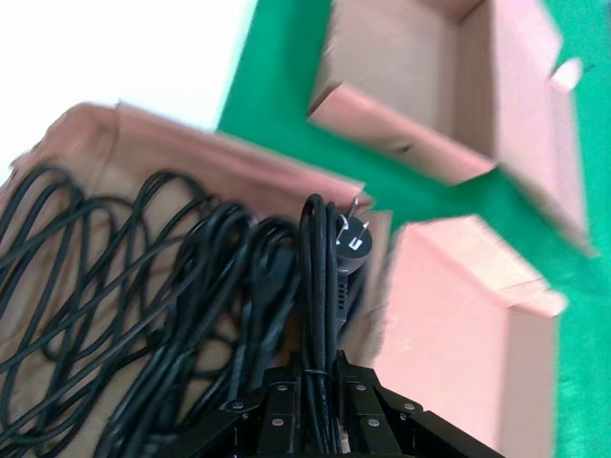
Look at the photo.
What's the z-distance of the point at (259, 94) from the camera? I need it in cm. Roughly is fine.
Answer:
32 cm
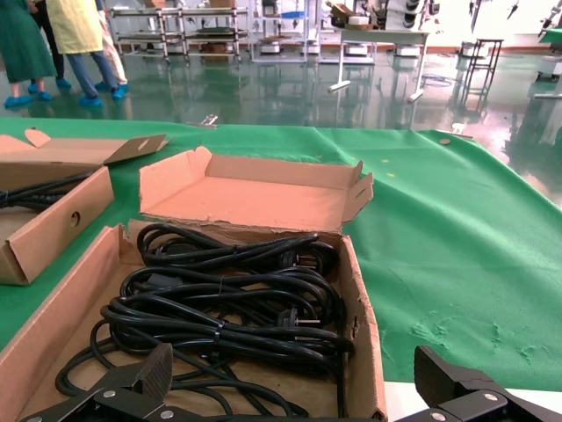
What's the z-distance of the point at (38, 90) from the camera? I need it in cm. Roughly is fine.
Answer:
347 cm
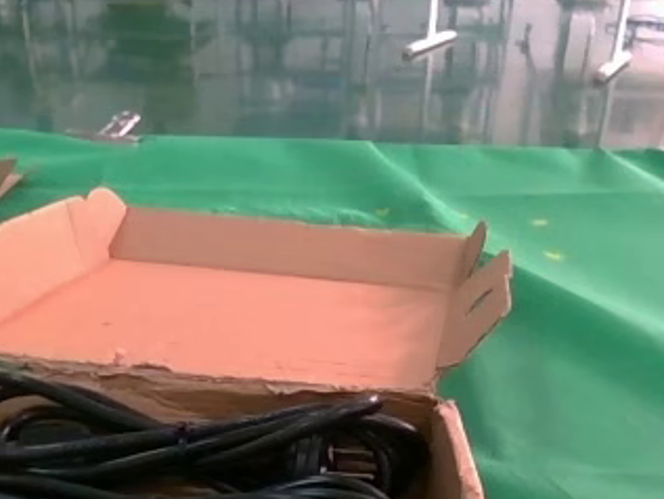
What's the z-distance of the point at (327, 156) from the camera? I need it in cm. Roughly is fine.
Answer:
71 cm
